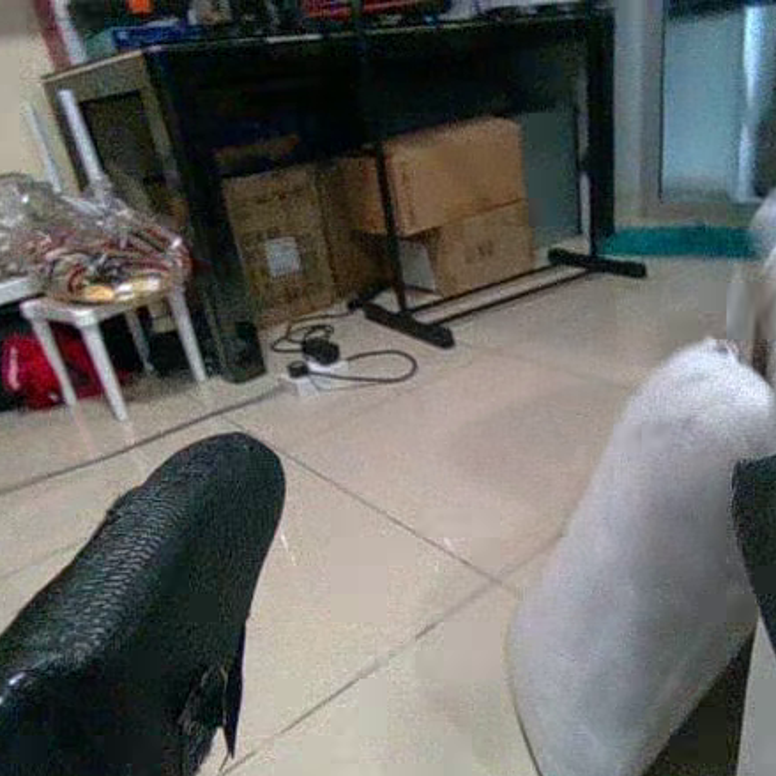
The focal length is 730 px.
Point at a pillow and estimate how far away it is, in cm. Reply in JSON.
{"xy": [639, 614], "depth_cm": 57.4}
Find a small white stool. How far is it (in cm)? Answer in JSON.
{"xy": [41, 310], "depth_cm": 146.4}
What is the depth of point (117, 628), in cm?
6.2
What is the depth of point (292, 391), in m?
1.526
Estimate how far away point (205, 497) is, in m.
0.077
